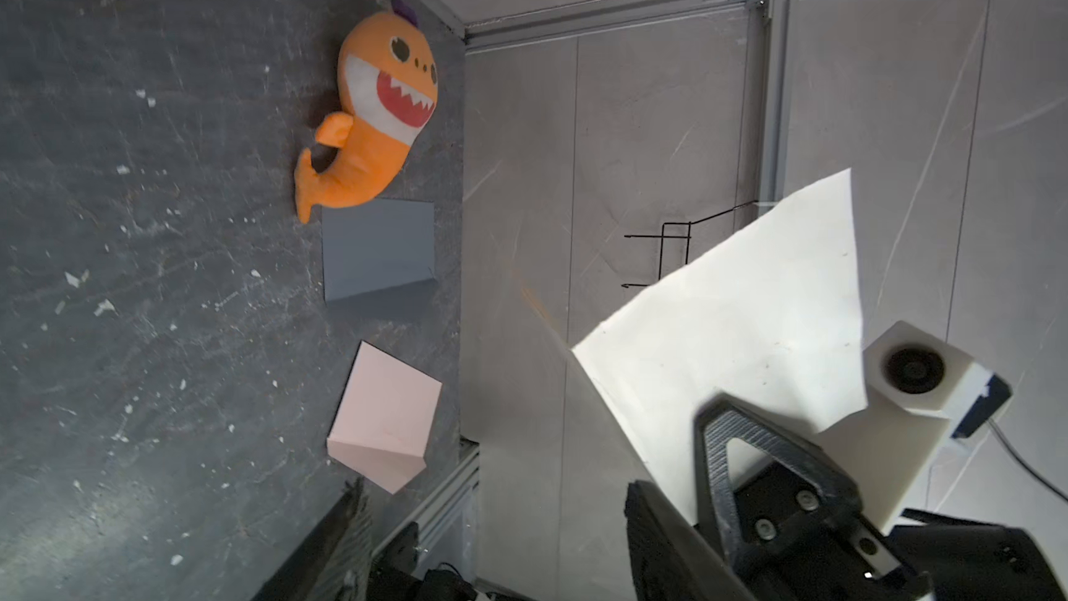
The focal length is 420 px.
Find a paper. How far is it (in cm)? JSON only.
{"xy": [746, 325], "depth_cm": 14.7}
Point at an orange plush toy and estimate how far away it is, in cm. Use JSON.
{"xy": [384, 65], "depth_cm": 42.1}
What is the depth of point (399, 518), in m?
0.62
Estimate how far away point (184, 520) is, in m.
0.34
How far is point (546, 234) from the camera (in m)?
0.76
